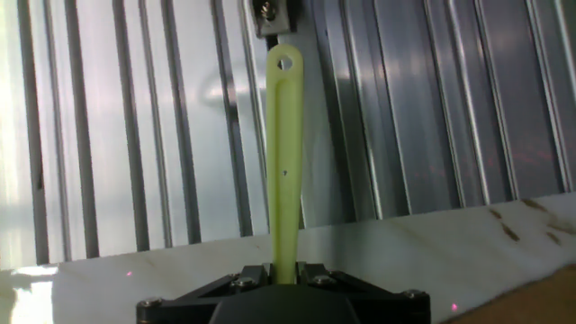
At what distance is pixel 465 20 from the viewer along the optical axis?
31.4cm

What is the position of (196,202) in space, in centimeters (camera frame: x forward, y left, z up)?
(31.4, 7.3, -3.4)

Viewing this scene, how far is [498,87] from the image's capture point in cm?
30.9

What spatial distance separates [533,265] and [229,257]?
22.2 cm

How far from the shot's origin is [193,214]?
313 mm

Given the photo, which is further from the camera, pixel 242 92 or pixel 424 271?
pixel 242 92

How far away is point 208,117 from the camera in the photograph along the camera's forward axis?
0.318 m

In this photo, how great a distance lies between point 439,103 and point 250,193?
0.524 ft

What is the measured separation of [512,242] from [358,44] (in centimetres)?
18.6

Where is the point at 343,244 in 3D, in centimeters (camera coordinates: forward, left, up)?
(30.4, -3.9, -6.4)

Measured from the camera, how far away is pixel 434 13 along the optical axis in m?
0.316

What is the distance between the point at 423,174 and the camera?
0.307m

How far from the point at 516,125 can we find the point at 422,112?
0.228ft

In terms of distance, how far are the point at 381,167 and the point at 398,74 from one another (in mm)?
74

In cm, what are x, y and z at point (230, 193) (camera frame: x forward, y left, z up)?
(31.2, 4.6, -2.7)

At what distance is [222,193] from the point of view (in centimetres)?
31.3

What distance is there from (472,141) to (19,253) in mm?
357

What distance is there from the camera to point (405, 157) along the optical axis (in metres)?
0.309

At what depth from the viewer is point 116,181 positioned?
31.7 cm
